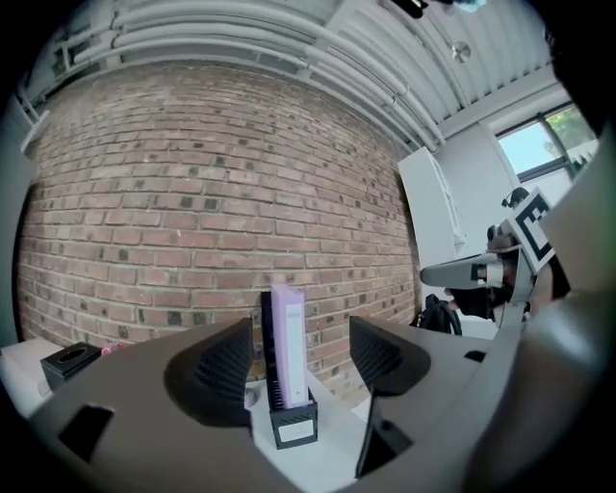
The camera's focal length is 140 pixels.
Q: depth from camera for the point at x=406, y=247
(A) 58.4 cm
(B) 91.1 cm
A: (B) 91.1 cm
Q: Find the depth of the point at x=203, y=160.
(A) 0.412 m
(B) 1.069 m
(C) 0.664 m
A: (A) 0.412 m
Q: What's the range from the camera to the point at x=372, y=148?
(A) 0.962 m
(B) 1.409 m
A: (A) 0.962 m
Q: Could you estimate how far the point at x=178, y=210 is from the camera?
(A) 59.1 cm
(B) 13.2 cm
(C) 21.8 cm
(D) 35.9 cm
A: (D) 35.9 cm
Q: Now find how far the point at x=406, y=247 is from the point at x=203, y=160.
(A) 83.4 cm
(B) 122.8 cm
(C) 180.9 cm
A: (B) 122.8 cm
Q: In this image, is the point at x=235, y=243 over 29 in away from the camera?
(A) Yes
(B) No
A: (B) No
